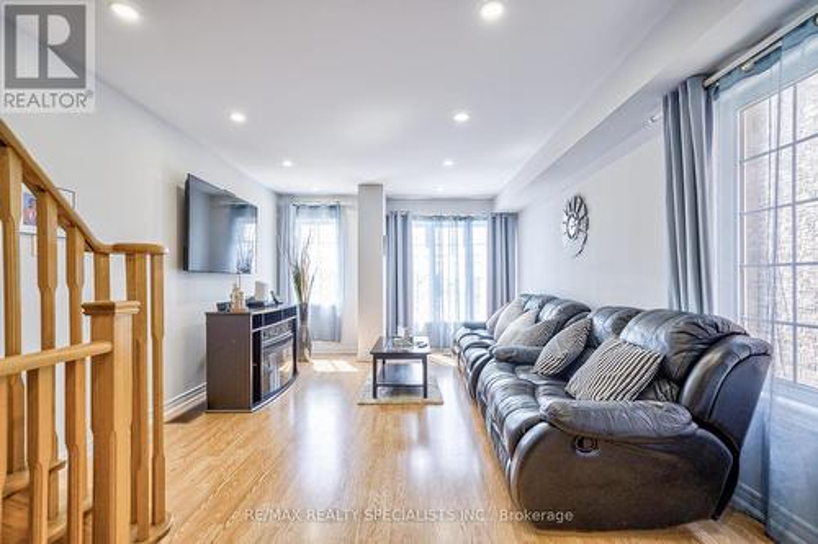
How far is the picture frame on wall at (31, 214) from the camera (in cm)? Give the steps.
Edges: (21, 207), (75, 207)
Actual span: about 30.0 cm
Span in the image = 75 - 21 = 54 px
Focal length: about 420 px
Distance from the camera = focal length * actual span / span in the image = 420 * 30.0 / 54 = 233.3 cm
